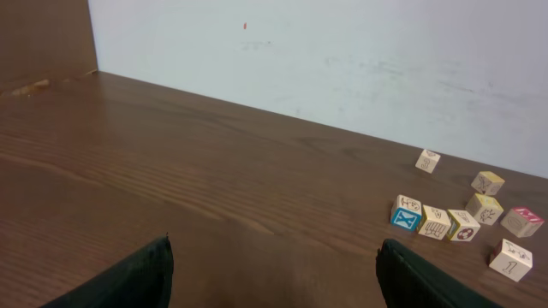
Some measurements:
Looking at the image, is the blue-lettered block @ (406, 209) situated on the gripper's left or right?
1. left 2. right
2
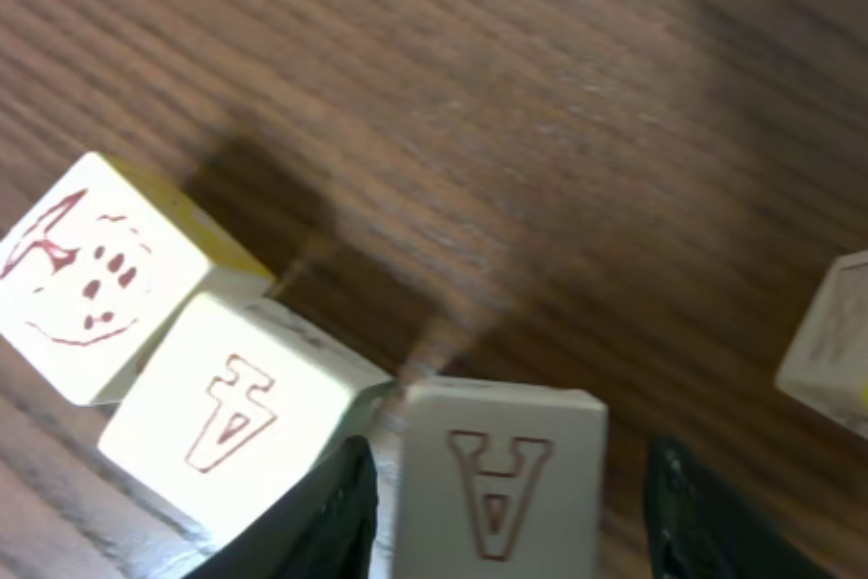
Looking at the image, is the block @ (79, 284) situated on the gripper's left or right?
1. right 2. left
2
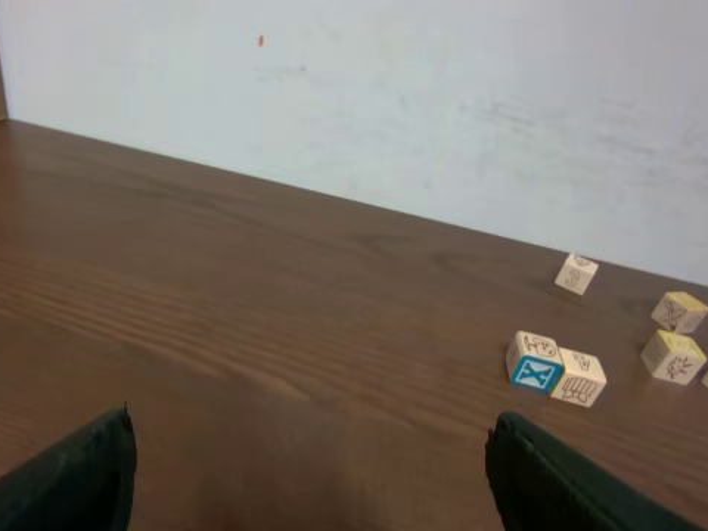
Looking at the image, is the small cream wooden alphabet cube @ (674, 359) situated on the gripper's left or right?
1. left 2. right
2
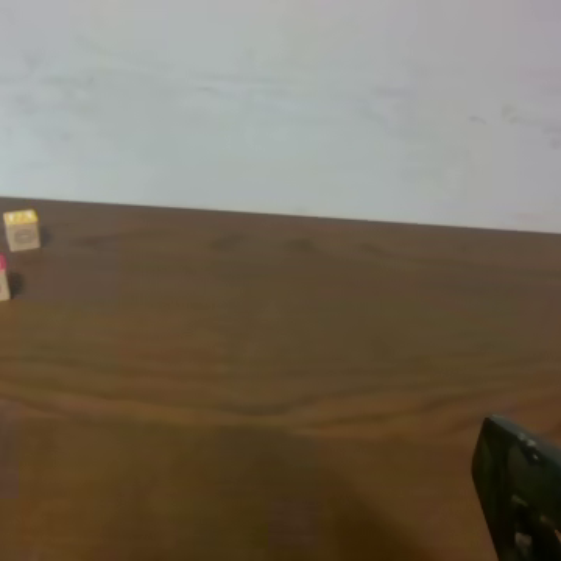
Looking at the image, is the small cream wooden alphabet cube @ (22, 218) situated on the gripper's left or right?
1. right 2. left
2
